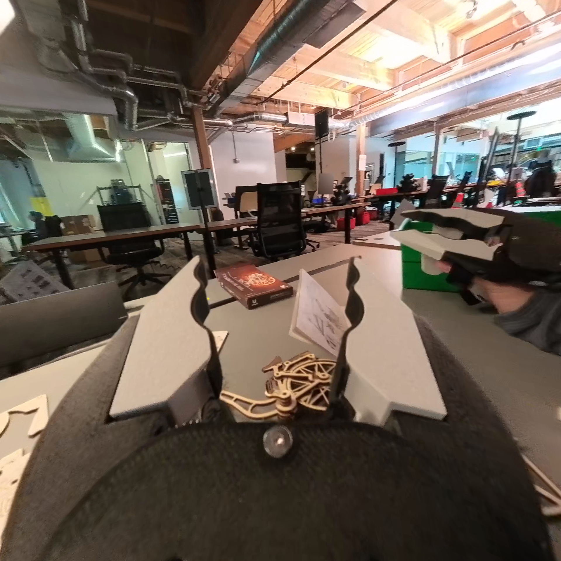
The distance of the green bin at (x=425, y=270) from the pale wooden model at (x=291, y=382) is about 218 millimetres.
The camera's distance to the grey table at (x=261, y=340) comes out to 308 millimetres.
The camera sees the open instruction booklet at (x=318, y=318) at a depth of 255 millimetres.
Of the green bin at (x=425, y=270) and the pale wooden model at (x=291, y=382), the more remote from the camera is the green bin.
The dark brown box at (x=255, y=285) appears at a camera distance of 450 millimetres.
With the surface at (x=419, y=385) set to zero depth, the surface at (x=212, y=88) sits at 4075 millimetres.
